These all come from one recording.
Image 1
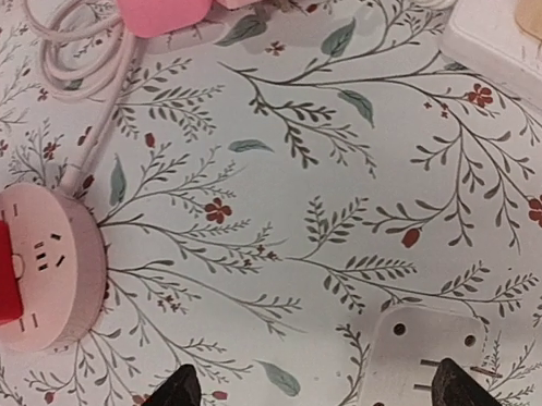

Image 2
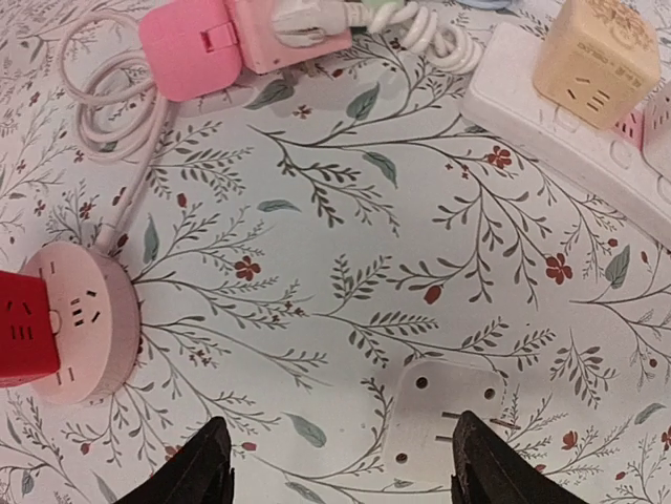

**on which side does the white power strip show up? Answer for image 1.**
right

